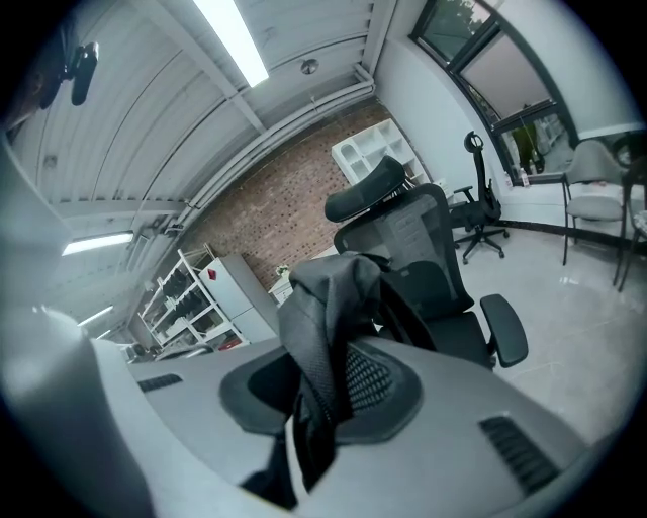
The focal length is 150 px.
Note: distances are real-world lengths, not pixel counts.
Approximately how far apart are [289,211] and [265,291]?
4.510ft

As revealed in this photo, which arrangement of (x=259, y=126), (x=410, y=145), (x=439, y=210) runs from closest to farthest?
(x=439, y=210), (x=259, y=126), (x=410, y=145)

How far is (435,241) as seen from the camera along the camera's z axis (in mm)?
515

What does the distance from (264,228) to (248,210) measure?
39.2 centimetres

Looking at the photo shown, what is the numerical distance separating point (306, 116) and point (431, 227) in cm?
220.2

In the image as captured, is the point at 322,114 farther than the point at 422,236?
Yes

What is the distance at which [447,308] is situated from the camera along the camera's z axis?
1.751ft

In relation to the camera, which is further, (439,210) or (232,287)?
(232,287)

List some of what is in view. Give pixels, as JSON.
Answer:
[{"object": "bag", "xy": [329, 303]}]

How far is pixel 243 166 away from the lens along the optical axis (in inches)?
74.56

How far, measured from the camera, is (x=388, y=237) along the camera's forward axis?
627 mm

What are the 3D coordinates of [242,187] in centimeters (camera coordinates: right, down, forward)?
(-130.1, -110.5, 215.9)

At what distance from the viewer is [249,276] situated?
2.263 metres

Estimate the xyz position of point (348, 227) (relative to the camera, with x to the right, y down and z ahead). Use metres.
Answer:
(0.119, -0.142, 0.722)

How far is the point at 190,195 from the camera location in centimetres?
208.4

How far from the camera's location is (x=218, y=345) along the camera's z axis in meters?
2.465

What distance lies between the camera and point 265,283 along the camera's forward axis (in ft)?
8.258

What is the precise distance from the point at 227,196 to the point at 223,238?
70.5 cm
